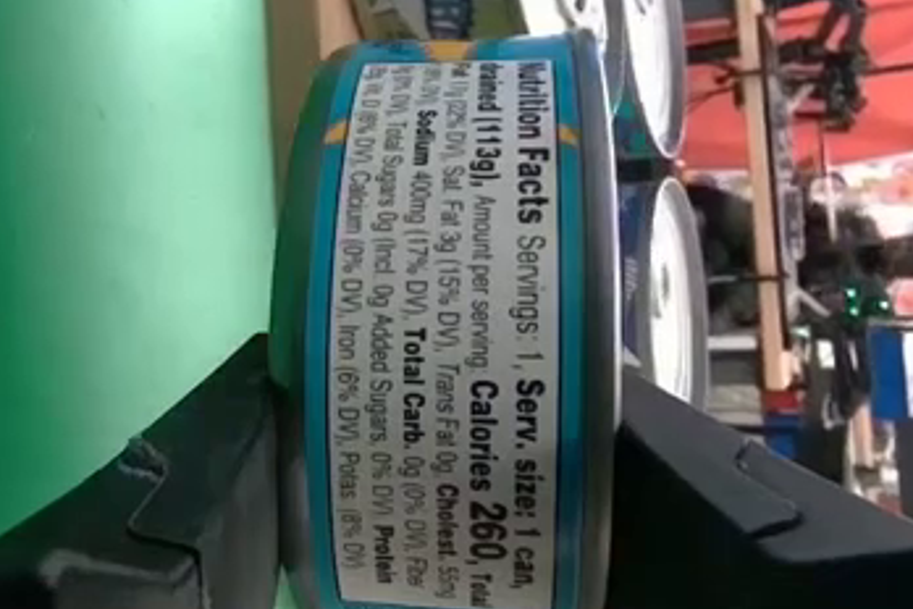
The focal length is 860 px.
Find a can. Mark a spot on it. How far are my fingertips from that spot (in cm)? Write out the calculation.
Where the fingertips would meet: at (430, 377), depth ≈ 10.9 cm
Can: at (447, 242), depth ≈ 8.3 cm
Ahead = object depth - fingertip depth = 8.3 - 10.9 = -2.6 cm
Right of the fingertips ≈ -0.1 cm
Down from the fingertips ≈ -1.7 cm
Straight-line distance = √(ahead² + right² + down²) = √((-2.6)² + (-0.1)² + (-1.7)²) = 3.1 cm
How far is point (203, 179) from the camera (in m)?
0.348
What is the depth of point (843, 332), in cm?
285.4
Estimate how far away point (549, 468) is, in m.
0.080
